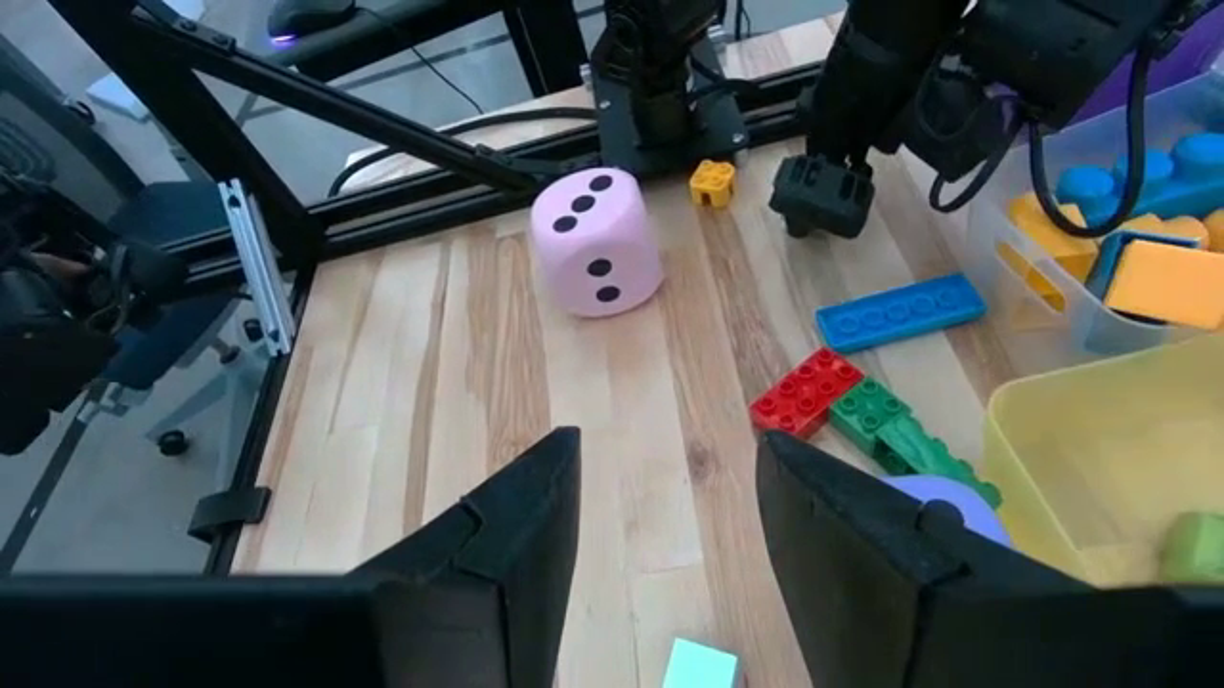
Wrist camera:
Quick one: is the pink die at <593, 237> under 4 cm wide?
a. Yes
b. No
b

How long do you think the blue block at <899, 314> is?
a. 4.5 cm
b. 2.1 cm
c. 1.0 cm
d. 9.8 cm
d

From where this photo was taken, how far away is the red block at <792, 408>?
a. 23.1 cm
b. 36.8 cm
b

